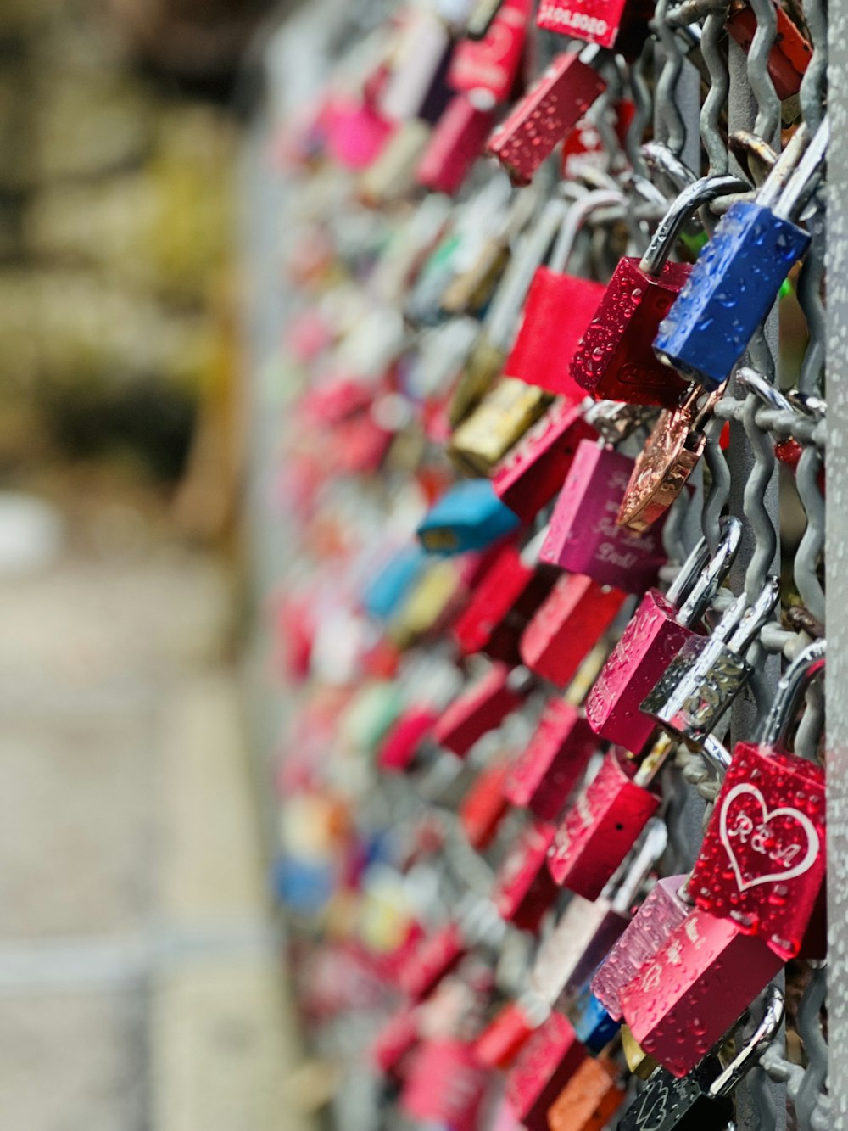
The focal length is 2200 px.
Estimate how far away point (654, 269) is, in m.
0.50
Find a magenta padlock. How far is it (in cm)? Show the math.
Position in the image: (656, 641)
Edges: (599, 734), (733, 519)
Apparent span = √((733 − 599)² + (734 − 519)²) = 253 px
Real span ≈ 5.9 cm
Depth = focal length × real span / apparent span = 2200 × 5.9 / 253 = 51.3 cm
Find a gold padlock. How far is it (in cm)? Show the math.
Position in the image: (497, 425)
Edges: (457, 465), (536, 386)
Apparent span = √((536 − 457)² + (465 − 386)²) = 112 px
Real span ≈ 3.3 cm
Depth = focal length × real span / apparent span = 2200 × 3.3 / 112 = 64.8 cm
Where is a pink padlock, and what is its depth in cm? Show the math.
Position in the image: (597, 525)
Edges: (578, 445), (626, 591)
Apparent span = √((626 − 578)² + (591 − 445)²) = 154 px
Real span ≈ 3.9 cm
Depth = focal length × real span / apparent span = 2200 × 3.9 / 154 = 55.7 cm
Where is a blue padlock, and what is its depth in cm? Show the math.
Position in the image: (742, 269)
Edges: (683, 373), (826, 118)
Apparent span = √((826 − 683)² + (373 − 118)²) = 292 px
Real span ≈ 6.2 cm
Depth = focal length × real span / apparent span = 2200 × 6.2 / 292 = 46.7 cm
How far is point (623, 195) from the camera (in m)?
0.60
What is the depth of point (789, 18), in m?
0.49
